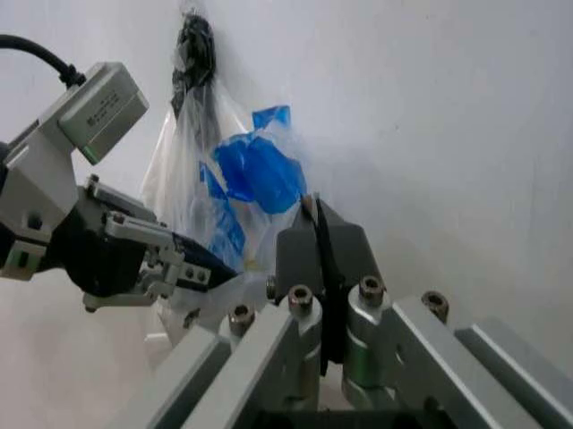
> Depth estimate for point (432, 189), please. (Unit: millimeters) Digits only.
357
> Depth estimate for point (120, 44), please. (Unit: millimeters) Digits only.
407
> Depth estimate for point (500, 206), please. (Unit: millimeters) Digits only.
344
